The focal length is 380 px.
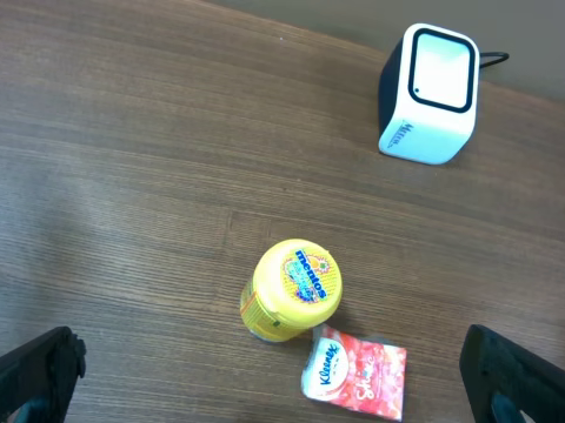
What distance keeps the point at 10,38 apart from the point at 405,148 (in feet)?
1.41

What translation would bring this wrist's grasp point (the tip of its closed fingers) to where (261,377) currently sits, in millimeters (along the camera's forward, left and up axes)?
(200, 12, -95)

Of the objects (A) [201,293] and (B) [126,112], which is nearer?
(A) [201,293]

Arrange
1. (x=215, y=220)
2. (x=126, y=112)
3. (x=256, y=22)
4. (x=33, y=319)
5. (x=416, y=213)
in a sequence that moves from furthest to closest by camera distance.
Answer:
(x=256, y=22)
(x=416, y=213)
(x=126, y=112)
(x=215, y=220)
(x=33, y=319)

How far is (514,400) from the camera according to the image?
0.249 feet

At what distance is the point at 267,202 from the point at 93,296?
0.17 metres

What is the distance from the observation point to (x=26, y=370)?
0.07 meters

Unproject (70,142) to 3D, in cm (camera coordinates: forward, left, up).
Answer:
(34.4, 19.6, 6.3)

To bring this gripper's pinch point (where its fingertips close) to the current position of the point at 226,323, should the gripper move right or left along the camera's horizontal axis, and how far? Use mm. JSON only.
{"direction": "left", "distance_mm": 41}

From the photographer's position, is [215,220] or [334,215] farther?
[334,215]

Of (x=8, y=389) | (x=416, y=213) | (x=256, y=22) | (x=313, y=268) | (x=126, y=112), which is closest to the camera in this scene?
(x=8, y=389)

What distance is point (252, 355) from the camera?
0.30 m

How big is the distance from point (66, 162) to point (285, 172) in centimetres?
20.3

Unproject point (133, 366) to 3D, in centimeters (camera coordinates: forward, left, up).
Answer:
(27.6, 11.0, -11.4)

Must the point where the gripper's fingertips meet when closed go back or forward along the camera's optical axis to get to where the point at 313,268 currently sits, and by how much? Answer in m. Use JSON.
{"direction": "forward", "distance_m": 0.145}

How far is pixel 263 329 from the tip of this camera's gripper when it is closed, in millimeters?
188

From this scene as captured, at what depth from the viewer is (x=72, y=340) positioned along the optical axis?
9.3 cm

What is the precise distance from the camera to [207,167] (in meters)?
0.37

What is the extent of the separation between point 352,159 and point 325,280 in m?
0.21

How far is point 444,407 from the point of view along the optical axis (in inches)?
12.55

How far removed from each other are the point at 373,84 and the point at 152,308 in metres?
0.37

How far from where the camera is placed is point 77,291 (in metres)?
0.29

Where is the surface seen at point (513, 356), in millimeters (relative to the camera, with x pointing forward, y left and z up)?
(76, -46, -29)

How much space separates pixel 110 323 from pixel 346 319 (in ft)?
0.63

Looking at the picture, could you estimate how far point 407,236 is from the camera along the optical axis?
1.270ft

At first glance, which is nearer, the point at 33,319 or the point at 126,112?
the point at 33,319

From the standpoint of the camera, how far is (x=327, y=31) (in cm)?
50.6
